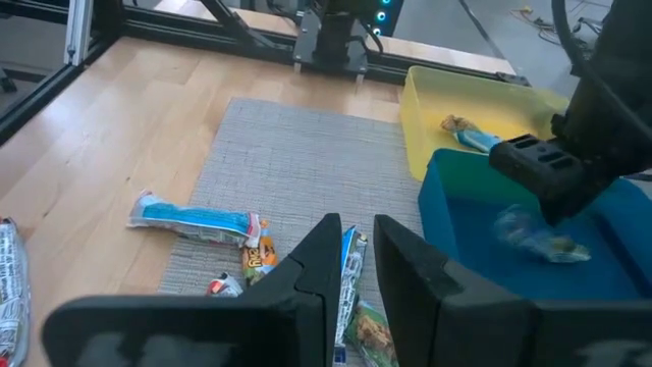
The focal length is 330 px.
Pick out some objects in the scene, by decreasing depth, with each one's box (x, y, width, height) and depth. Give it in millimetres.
1. yellow plastic bin: [400, 66, 167, 114], 543 mm
2. blue plastic bin: [419, 149, 233, 152], 414 mm
3. gray woven placemat: [159, 99, 263, 212], 403 mm
4. silver snack package: [494, 205, 97, 58], 380 mm
5. blue white snack wrapper: [333, 226, 35, 140], 318 mm
6. blue white snack wrapper: [127, 192, 134, 56], 304 mm
7. orange snack wrapper: [241, 220, 37, 66], 295 mm
8. silver snack package: [207, 272, 36, 26], 271 mm

